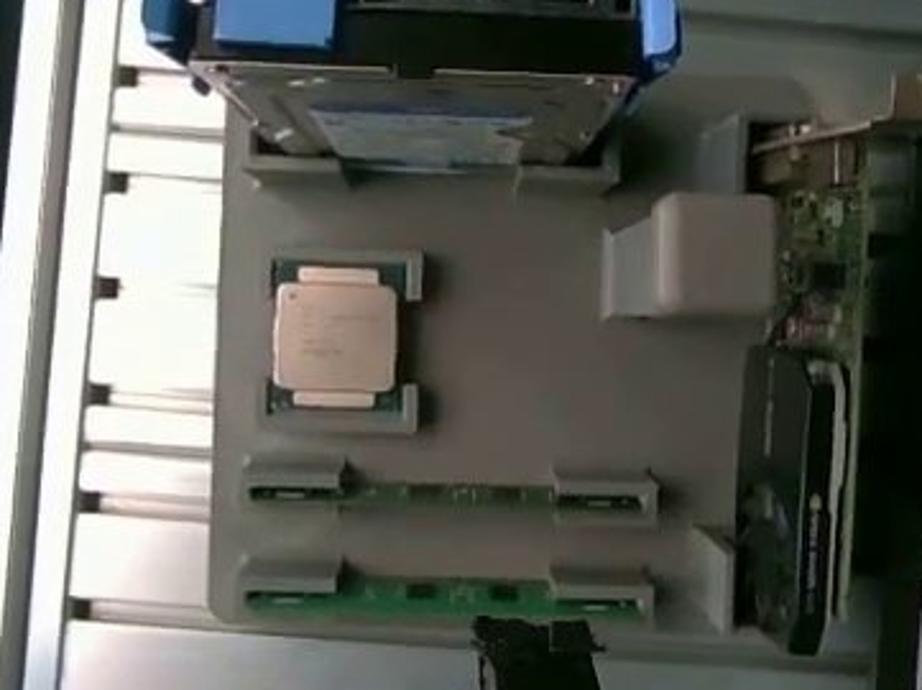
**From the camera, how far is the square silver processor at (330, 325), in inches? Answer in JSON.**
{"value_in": 13.9}

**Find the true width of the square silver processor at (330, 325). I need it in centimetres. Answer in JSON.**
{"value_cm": 4.3}

